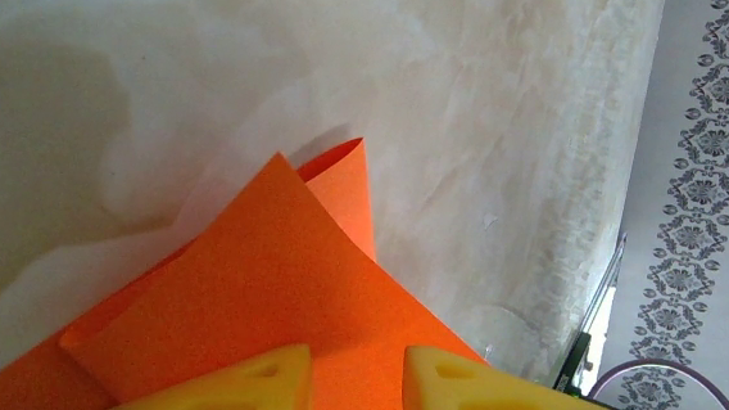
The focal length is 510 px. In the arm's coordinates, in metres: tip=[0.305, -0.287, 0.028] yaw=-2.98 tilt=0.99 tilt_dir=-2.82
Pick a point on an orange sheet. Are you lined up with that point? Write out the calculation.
Orange sheet: at (281, 271)
Where the gripper would land, going straight down: (334, 360)
Offset right in the picture ≈ -0.010 m
Offset up in the picture ≈ 0.022 m
Picture right, in the arm's axes = (cos(yaw), sin(yaw)) = (cos(-2.98), sin(-2.98)) = (-0.987, -0.161)
Picture up, in the arm's axes = (-sin(yaw), cos(yaw)) = (0.161, -0.987)
Move = offset right × picture right + offset up × picture up = -0.010 × (-0.987, -0.161) + 0.022 × (0.161, -0.987) = (0.013, -0.020) m
New position = tip + move = (0.305, -0.287) + (0.013, -0.020) = (0.318, -0.307) m
Length of the move = √(0.013² + (-0.020)²) = 0.024 m
Lined up (within 0.02 m)? 0.024 ≥ 0.02, so no
